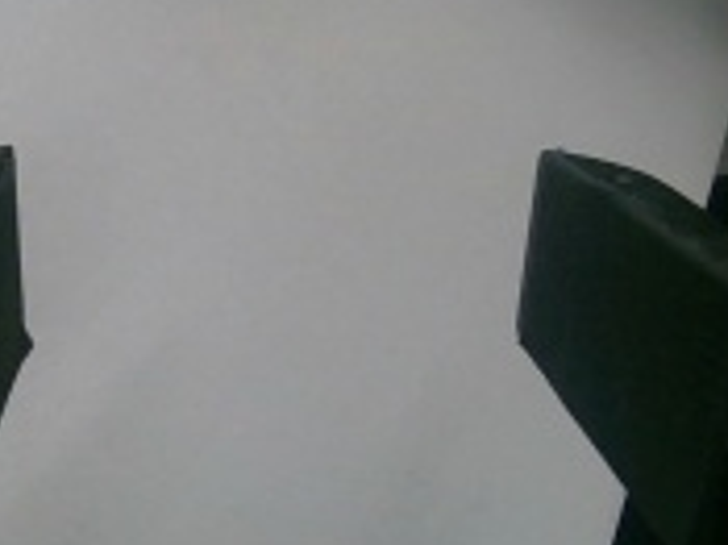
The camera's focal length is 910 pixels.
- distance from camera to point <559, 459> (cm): 24
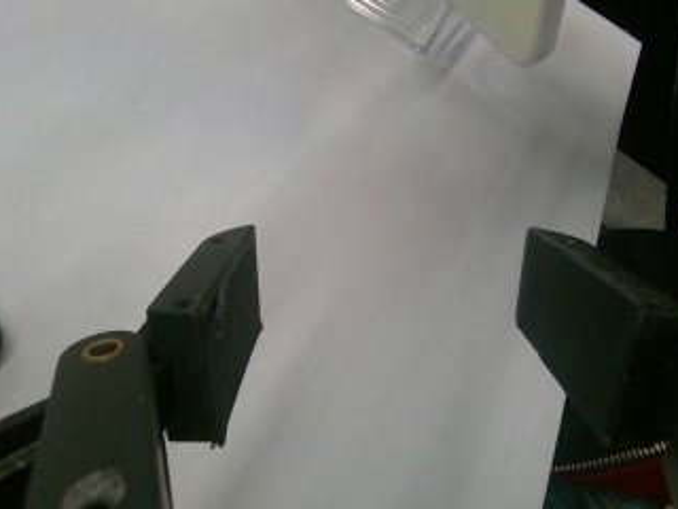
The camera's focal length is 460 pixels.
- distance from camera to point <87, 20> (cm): 24
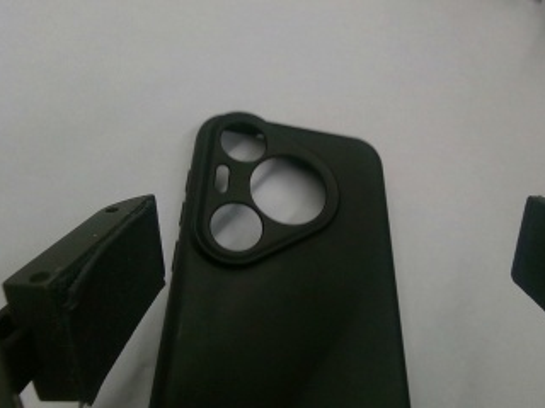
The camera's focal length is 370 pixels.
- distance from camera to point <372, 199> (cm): 15
